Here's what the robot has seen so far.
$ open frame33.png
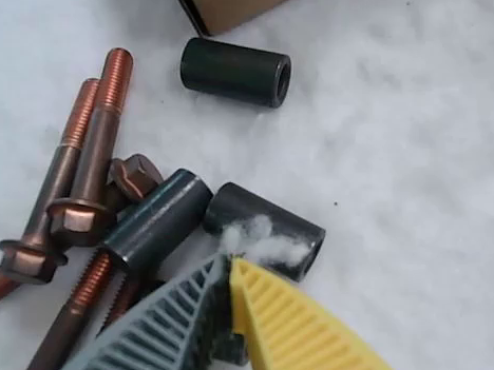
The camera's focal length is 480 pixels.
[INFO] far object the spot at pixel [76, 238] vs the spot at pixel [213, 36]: the spot at pixel [213, 36]
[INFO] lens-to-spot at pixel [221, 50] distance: 172 millimeters
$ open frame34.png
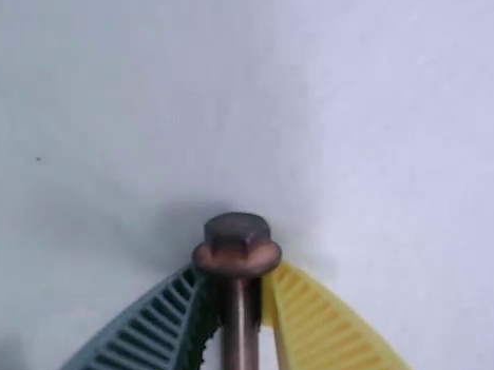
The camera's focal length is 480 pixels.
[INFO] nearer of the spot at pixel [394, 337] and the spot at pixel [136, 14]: the spot at pixel [136, 14]
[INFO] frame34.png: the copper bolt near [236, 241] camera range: 107 millimeters
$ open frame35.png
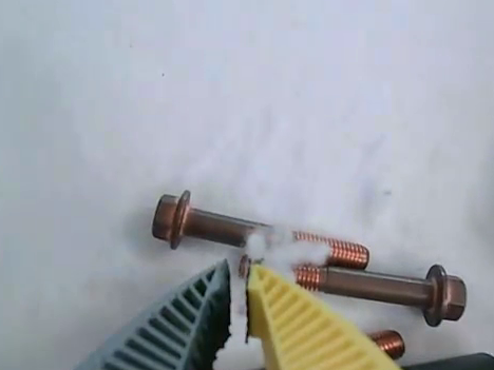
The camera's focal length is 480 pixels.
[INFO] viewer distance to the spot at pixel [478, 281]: 160 millimeters
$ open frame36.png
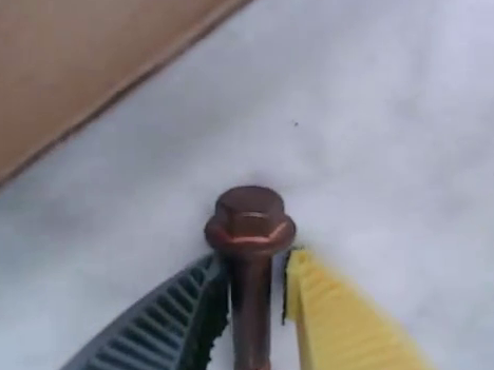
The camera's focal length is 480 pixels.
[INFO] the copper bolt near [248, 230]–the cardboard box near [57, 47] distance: 61 millimeters
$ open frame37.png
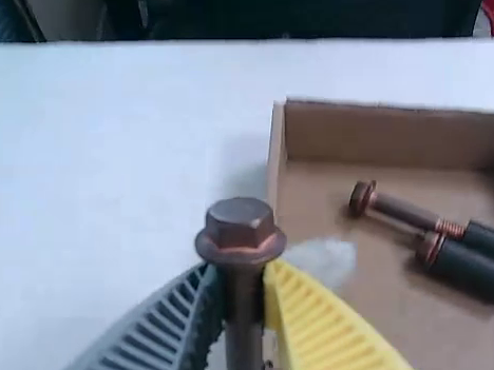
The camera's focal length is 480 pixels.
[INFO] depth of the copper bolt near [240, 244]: 114 millimeters
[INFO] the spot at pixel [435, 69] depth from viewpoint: 354 millimeters
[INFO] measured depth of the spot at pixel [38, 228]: 275 millimeters
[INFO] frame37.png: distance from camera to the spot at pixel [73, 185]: 297 millimeters
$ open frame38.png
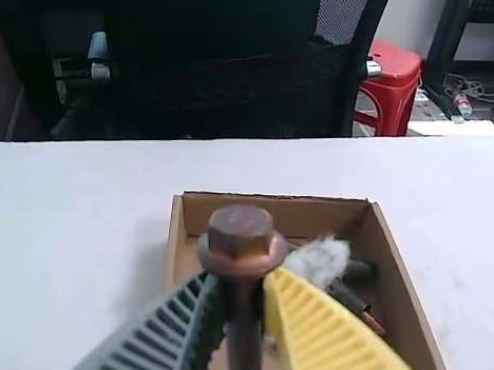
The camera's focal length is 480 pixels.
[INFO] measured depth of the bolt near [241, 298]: 124 millimeters
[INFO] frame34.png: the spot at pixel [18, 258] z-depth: 119 millimeters
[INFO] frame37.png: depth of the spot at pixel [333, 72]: 362 millimeters
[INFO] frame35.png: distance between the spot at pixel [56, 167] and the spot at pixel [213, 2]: 93 millimeters
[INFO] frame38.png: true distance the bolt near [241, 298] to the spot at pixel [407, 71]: 1239 millimeters
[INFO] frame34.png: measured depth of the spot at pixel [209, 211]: 120 millimeters
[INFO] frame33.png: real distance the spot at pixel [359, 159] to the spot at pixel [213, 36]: 78 millimeters
